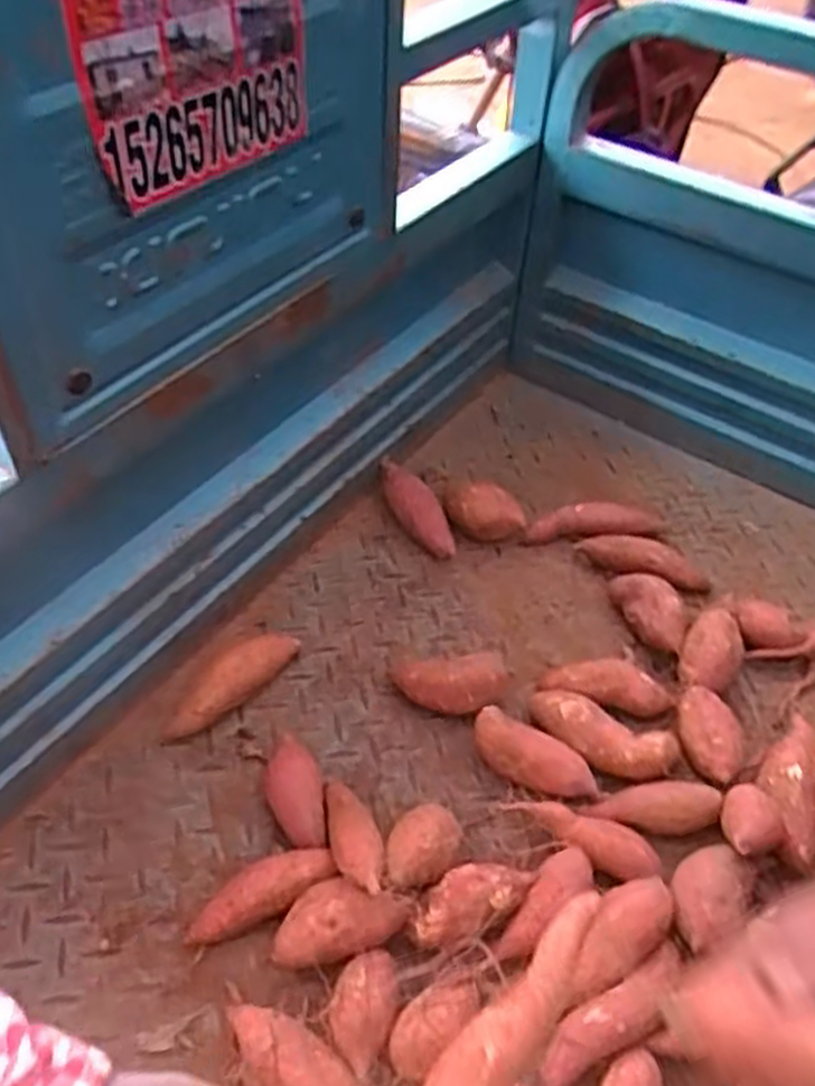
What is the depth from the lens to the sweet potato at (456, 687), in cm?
78.1
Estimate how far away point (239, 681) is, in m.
0.753
